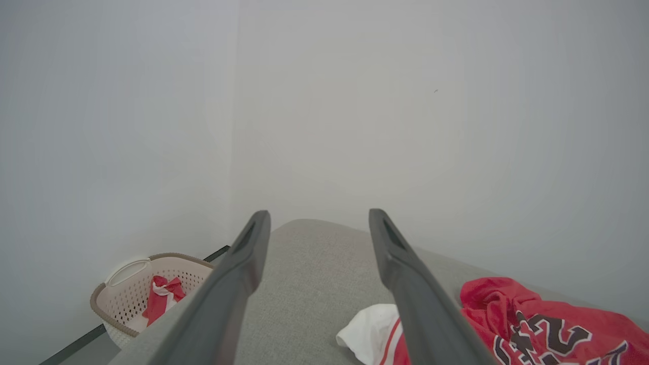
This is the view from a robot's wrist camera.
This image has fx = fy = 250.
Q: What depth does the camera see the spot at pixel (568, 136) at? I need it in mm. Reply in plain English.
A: Roughly 491 mm from the viewpoint.
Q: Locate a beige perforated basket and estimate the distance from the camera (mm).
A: (127, 299), 604 mm
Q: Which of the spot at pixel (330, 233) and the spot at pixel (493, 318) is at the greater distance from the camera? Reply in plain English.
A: The spot at pixel (330, 233), by depth.
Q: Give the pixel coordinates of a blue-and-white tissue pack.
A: This photo doesn't show any blue-and-white tissue pack.
